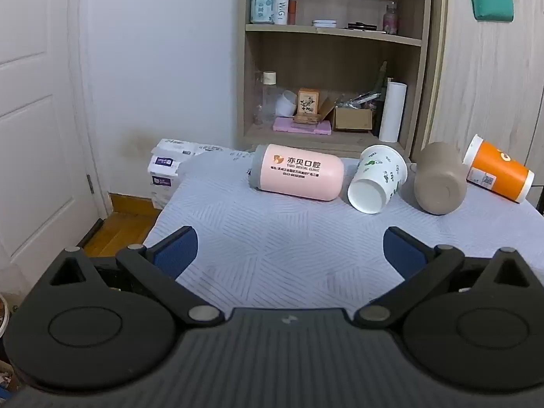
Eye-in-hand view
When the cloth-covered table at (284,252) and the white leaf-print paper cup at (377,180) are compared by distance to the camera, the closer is the cloth-covered table.
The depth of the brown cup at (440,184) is 337 millimetres.
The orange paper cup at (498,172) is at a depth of 396 millimetres.
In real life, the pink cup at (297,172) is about 117 millimetres long.
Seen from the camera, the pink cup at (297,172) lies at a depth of 358 millimetres.
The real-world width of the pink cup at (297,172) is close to 60 millimetres.
